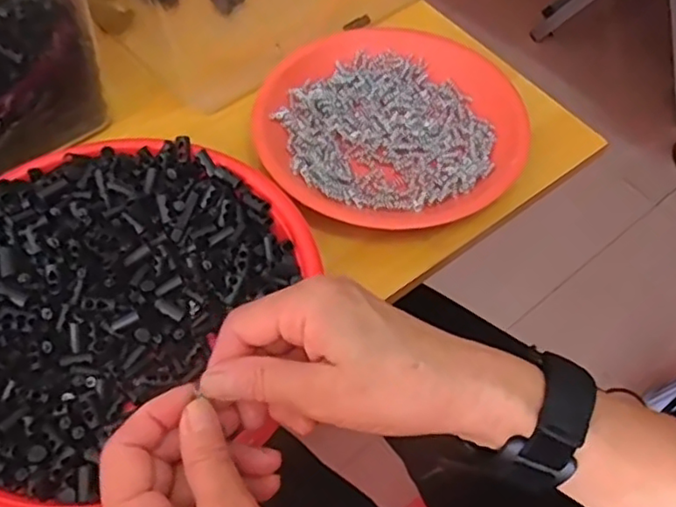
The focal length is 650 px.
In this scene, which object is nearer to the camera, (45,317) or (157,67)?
(45,317)

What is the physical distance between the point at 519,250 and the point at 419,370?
0.83 m

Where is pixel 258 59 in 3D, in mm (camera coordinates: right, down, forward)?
(-65, -160, 538)

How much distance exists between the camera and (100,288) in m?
0.39

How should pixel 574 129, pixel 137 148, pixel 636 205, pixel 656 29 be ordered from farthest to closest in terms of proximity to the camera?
pixel 656 29 → pixel 636 205 → pixel 574 129 → pixel 137 148

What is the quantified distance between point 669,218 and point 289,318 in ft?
3.30

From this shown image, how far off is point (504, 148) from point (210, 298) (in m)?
0.23

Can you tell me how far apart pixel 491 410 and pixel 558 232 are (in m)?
0.87

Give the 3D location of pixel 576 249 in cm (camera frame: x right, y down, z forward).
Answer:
(40.5, -0.7, 107.2)

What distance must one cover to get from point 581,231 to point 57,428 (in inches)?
36.93

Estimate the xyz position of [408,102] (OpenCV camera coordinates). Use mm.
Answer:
(55, -116, 494)

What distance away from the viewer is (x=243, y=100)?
510 millimetres

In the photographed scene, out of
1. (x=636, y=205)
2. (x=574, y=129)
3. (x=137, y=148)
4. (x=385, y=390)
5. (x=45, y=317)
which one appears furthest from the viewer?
(x=636, y=205)

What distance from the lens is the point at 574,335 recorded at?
1.02 meters

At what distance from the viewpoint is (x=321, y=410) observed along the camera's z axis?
0.910 ft

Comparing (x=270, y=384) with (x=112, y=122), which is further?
(x=112, y=122)

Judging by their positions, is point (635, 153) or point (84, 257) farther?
point (635, 153)

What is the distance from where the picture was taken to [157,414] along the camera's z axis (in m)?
0.30

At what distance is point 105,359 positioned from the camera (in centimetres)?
37.2

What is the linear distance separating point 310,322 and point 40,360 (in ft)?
0.57

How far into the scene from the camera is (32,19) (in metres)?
0.42

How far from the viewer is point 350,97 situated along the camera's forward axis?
0.50 meters

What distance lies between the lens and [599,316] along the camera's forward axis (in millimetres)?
1034
